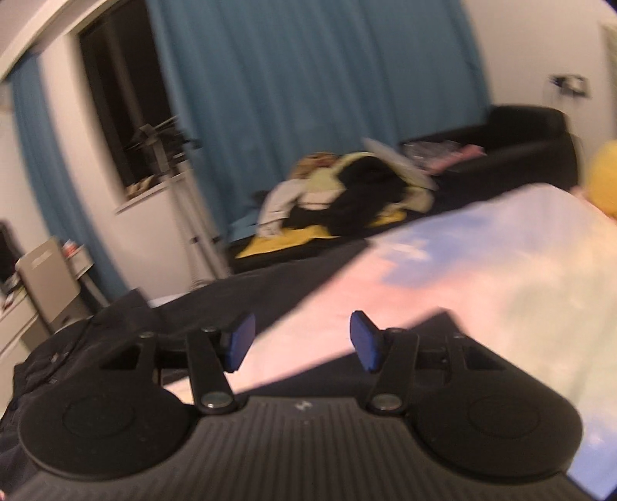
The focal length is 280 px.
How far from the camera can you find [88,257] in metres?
1.592

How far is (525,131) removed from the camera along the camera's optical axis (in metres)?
0.954

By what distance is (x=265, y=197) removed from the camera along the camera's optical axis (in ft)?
5.036

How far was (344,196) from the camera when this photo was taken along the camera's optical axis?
1.006m

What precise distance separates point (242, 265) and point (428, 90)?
1.301 meters

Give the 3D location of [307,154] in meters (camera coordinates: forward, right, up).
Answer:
(1.445, 0.033, 0.493)

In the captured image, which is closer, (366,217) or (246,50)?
(366,217)

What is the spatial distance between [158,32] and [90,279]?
1638 mm

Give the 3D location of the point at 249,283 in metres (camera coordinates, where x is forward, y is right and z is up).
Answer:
(0.558, -0.101, -0.068)

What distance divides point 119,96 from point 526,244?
82.92 inches

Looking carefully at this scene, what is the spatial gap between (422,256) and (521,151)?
2.213 ft

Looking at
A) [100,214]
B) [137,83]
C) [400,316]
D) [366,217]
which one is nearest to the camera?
[400,316]

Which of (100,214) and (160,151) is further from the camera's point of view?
(100,214)

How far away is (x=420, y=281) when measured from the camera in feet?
1.356

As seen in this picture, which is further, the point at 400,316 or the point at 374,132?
the point at 374,132

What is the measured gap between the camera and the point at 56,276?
1047mm

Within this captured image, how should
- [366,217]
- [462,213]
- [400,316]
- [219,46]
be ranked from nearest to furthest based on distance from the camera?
1. [400,316]
2. [462,213]
3. [366,217]
4. [219,46]

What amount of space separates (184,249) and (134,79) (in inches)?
46.31

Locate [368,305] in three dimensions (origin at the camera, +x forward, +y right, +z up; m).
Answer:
(0.414, 0.099, -0.083)

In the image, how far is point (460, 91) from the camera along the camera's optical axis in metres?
1.256

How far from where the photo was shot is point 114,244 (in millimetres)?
1723

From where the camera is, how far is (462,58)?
3.801 ft

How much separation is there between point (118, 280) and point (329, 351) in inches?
78.22
